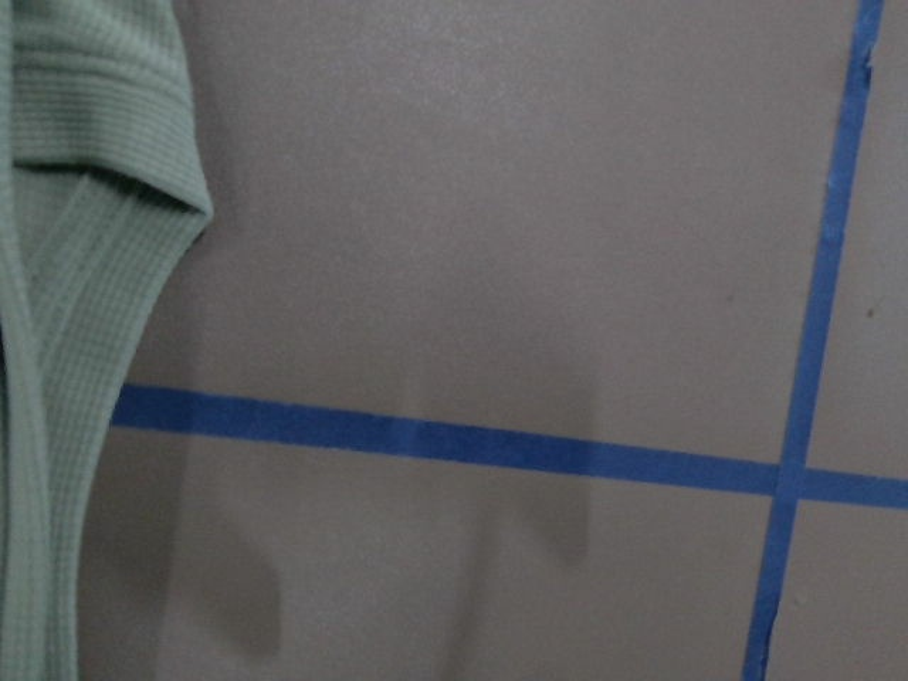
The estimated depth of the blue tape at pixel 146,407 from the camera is 14.5 centimetres.
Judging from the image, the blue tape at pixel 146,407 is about 18.5 centimetres long.
